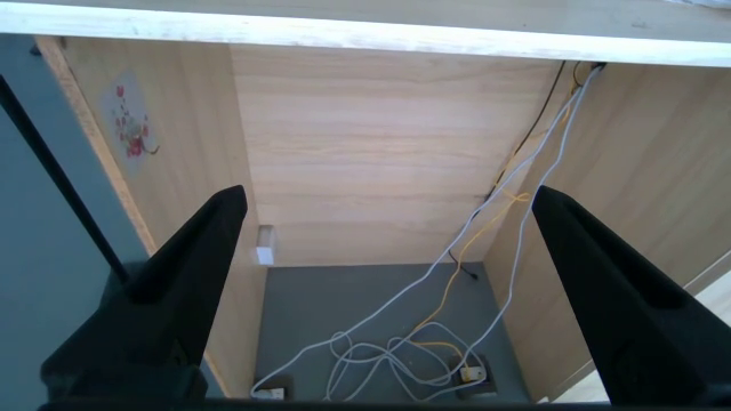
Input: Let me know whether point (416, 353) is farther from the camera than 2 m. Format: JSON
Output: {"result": false}
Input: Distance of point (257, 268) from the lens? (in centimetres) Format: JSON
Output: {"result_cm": 106.3}
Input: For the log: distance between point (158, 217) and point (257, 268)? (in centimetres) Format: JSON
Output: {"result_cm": 69.1}
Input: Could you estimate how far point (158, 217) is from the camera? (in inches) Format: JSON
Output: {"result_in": 15.4}
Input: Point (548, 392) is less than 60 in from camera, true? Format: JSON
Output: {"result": true}
